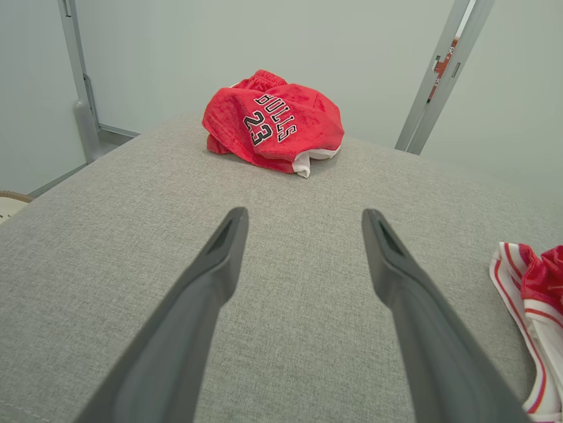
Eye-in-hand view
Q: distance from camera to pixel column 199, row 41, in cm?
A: about 77.2cm
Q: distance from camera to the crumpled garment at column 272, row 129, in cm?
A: about 34.4cm
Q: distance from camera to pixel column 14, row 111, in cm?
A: about 57.8cm
